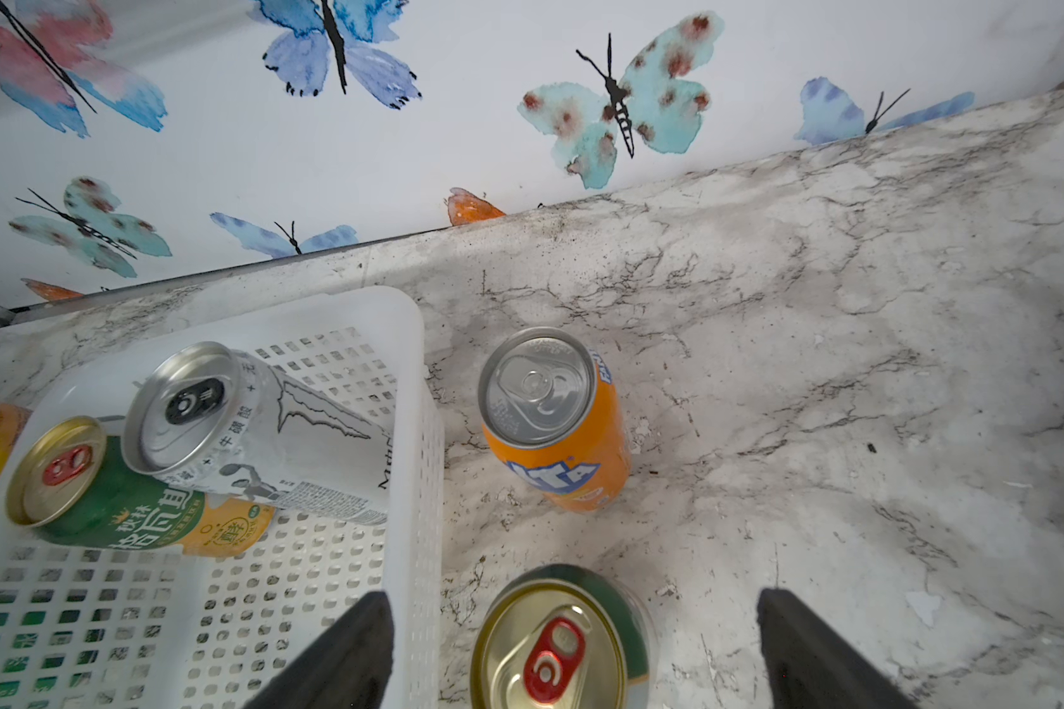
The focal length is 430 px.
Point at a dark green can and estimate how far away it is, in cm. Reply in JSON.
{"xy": [78, 497], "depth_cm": 20.9}
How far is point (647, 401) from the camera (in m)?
0.29
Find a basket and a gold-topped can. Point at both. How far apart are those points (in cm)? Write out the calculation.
Basket: pixel (116, 650), depth ≈ 26.2 cm
Gold-topped can: pixel (559, 673), depth ≈ 14.0 cm
Gap across the image ≈ 28.3 cm
Depth gap = 26.2 − 14.0 = 12.2 cm
Distance = √(gap across the image² + depth gap²) = √(28.3² + 12.2²) = 30.8 cm
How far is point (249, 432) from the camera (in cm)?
17.5
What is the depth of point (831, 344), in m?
0.28
